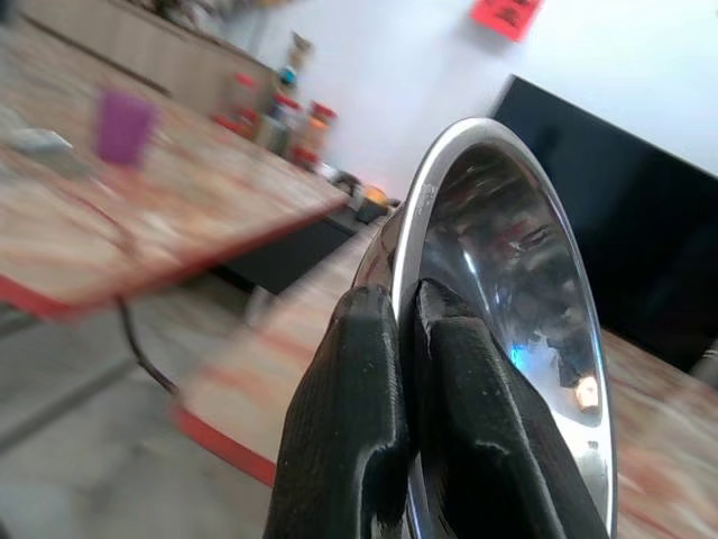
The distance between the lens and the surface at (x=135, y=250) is 17 inches.
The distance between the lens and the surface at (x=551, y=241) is 8 inches.
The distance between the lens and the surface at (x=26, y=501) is 34 inches.
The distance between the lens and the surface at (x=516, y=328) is 8 inches.
